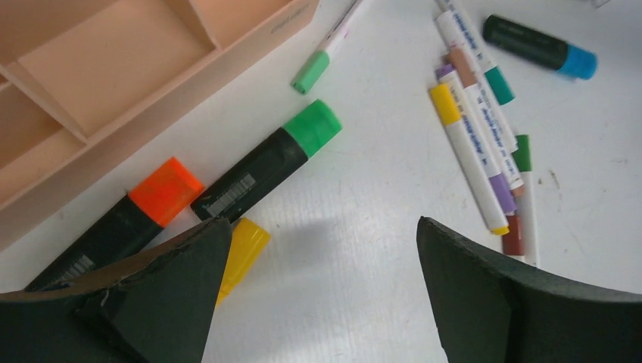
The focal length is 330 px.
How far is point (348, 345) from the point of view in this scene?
0.21 meters

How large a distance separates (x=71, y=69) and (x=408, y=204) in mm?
212

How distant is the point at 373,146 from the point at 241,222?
0.10 metres

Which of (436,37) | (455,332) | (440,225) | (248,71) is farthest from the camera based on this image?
(436,37)

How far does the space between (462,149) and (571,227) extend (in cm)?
12.1

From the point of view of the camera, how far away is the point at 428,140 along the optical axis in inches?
9.50

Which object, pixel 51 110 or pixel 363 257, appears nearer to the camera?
pixel 51 110

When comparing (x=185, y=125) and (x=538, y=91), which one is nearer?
(x=185, y=125)

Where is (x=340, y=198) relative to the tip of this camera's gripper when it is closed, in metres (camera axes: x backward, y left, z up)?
(-0.069, -0.011, 0.009)

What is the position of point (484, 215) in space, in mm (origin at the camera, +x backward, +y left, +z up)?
(-246, -119, -23)

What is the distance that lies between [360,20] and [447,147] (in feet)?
0.37

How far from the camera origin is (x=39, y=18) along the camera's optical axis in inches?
5.98

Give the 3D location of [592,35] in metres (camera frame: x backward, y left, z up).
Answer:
(-0.305, -0.251, 0.140)

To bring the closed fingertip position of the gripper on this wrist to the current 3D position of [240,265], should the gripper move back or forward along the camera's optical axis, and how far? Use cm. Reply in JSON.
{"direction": "forward", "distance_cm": 3.4}

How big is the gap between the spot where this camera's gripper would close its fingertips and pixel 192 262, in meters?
0.06

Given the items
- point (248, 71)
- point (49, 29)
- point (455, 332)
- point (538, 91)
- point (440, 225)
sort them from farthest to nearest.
1. point (538, 91)
2. point (248, 71)
3. point (49, 29)
4. point (440, 225)
5. point (455, 332)

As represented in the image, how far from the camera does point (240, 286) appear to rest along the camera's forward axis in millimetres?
195

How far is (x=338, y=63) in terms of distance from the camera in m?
0.23

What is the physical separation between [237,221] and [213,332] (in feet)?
0.21

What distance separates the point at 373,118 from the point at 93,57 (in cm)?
16.8

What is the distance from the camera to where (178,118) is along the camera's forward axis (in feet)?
0.65

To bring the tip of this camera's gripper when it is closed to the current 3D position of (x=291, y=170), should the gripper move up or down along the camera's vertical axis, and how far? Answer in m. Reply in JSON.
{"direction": "up", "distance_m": 0.027}

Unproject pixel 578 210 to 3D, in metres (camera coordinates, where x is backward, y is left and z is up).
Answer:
(-0.273, -0.213, -0.022)

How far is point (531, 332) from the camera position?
6.7 cm

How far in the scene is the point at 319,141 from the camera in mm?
207

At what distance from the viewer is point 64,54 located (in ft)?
0.54
